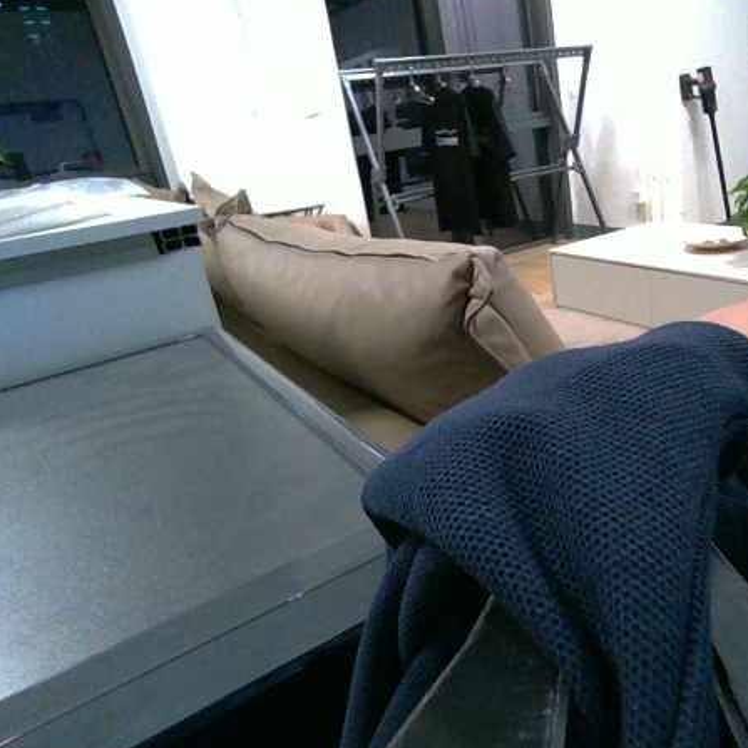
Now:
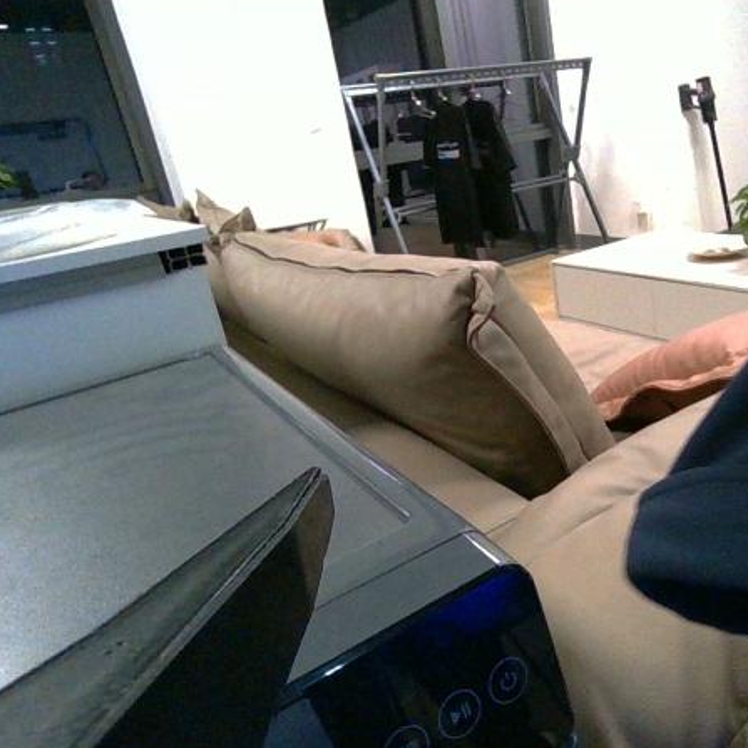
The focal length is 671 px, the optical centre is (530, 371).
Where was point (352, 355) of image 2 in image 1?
[347, 340]
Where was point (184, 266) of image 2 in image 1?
[178, 247]
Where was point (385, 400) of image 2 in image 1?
[381, 386]
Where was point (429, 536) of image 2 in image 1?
hidden
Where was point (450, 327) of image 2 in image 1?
[448, 311]
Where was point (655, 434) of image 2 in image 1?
hidden
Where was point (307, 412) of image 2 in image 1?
[301, 395]
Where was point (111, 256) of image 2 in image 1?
[103, 236]
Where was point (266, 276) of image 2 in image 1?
[262, 260]
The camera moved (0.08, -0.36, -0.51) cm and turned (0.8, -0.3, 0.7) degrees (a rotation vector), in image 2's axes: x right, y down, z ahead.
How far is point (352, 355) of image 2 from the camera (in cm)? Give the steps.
Same point in image 1: (347, 340)
Lens distortion: small
Corrected for the turn = (347, 340) rotated by (-0.8, 0.3, -0.7) degrees = (351, 352)
Parallax in y = 352 - 355 = -3 px, too small to triangulate
Depth ≈ 71.1 cm
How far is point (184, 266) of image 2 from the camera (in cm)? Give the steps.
Same point in image 1: (178, 247)
Lens distortion: small
Corrected for the turn = (178, 247) rotated by (-0.8, 0.3, -0.7) degrees = (182, 261)
Parallax in y = 261 - 266 = -5 px, too small to triangulate
Depth ≈ 64.1 cm
